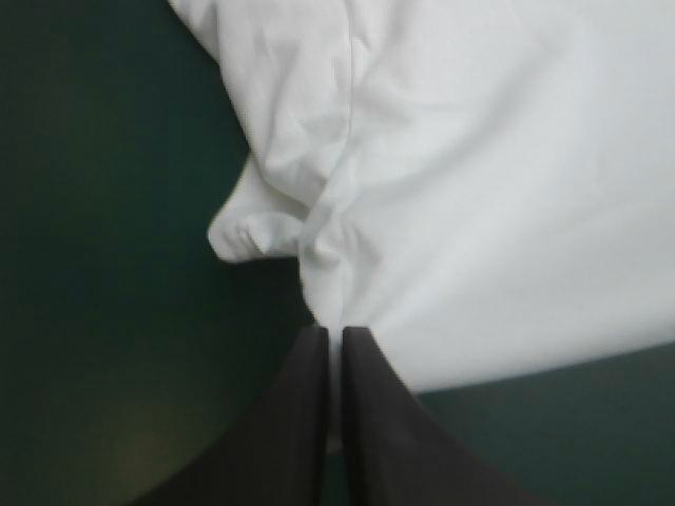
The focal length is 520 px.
does the surface at (x=242, y=472) sit further than 4.6 centimetres away from the lens Answer: Yes.
So is the surface at (x=38, y=51) further from the camera than 20 centimetres, would you say? Answer: Yes.
Length of the straight line joining the surface at (x=199, y=265) and the surface at (x=270, y=429) in cm? A rough figure will do. Answer: 19
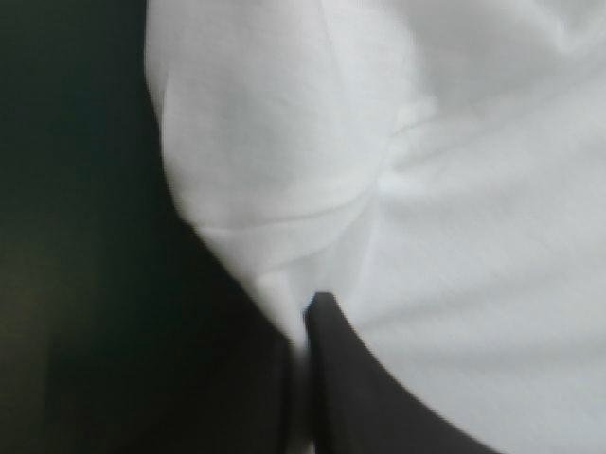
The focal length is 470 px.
does the surface at (x=277, y=321) sit further than 6 centimetres away from the lens Answer: Yes.
So is the surface at (x=258, y=212) further from the camera than 30 centimetres, would you say? Answer: No.
Length of the straight line joining the surface at (x=277, y=321) and the surface at (x=258, y=212) in cm? A rough figure will do. Answer: 3
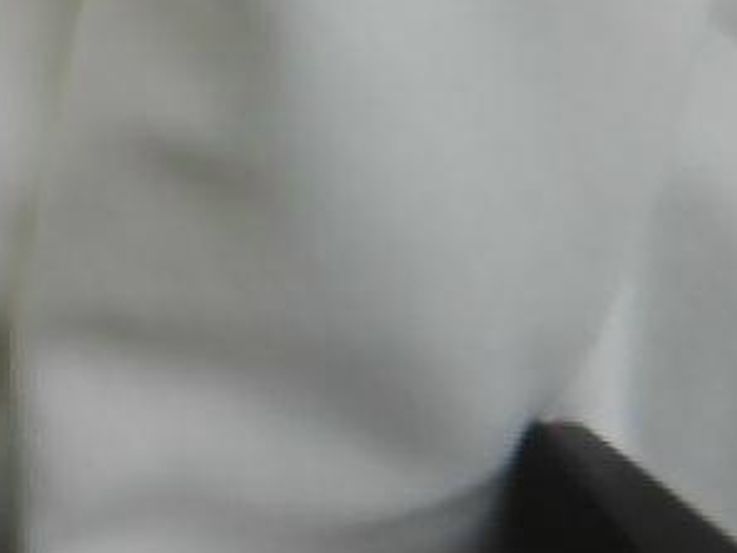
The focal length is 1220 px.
does the surface at (x=251, y=489) sit further than 20 centimetres away from the lens Answer: No.
So is the surface at (x=301, y=80) further from the camera than 13 centimetres, would you say? Answer: No.
Length of the straight line joining the surface at (x=730, y=323) and the surface at (x=251, y=489) in cm? A rough figure will do. Answer: 6
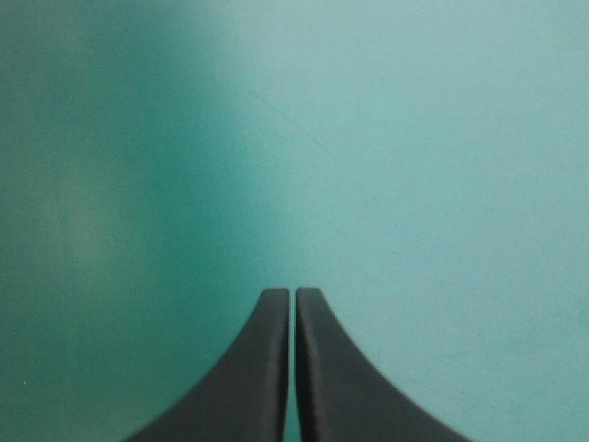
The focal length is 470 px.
does the surface at (x=103, y=187) sit further than 20 centimetres away from the lens Answer: Yes.
So is the surface at (x=348, y=233) further from the camera than 27 centimetres, would you say? Answer: Yes.
Length of the straight line joining the surface at (x=112, y=338) and the surface at (x=256, y=184) in cm? A rough figure will do. Answer: 16
